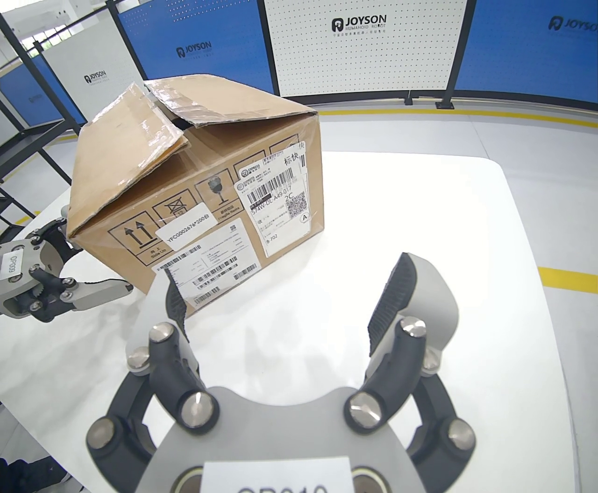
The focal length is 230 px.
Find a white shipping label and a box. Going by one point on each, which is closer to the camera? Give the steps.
White shipping label: pixel (217, 262), depth ≈ 26.2 cm
Box: pixel (212, 200), depth ≈ 21.0 cm
Compare the depths: 21.0 < 26.2
Closer to the camera: box
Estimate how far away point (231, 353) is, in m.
0.260
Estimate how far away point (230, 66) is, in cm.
202.8
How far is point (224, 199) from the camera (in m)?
0.215
